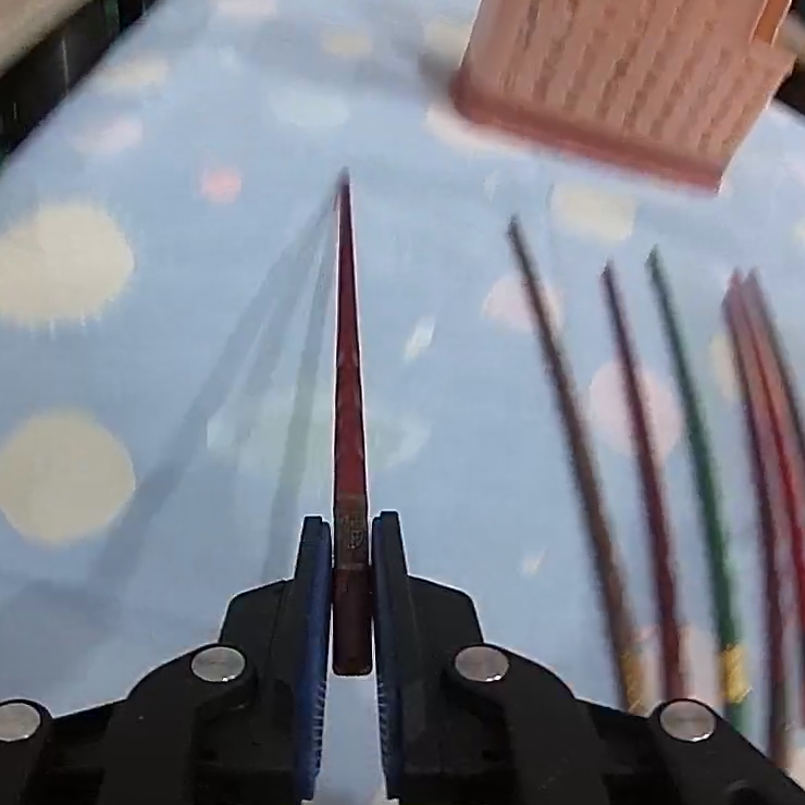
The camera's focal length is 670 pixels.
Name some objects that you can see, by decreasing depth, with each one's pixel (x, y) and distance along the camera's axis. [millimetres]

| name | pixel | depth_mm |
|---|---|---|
| brown chopstick | [621, 628] | 200 |
| green chopstick | [735, 684] | 190 |

